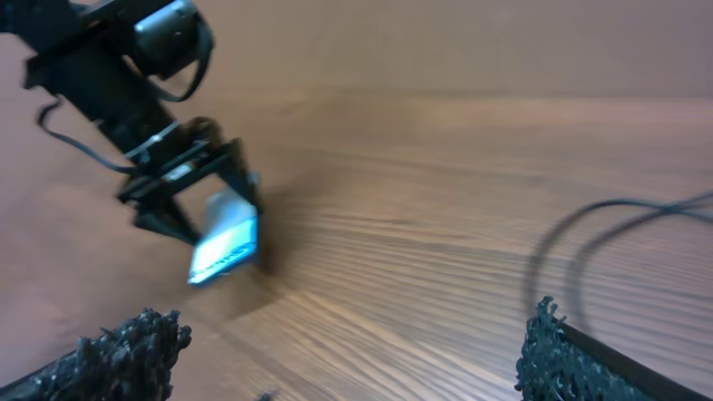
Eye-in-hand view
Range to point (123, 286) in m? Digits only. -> 0.492
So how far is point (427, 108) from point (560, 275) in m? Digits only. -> 0.316
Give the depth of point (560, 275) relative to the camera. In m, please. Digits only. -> 0.311
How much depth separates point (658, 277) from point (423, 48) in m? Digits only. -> 0.245
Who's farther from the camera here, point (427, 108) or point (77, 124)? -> point (77, 124)
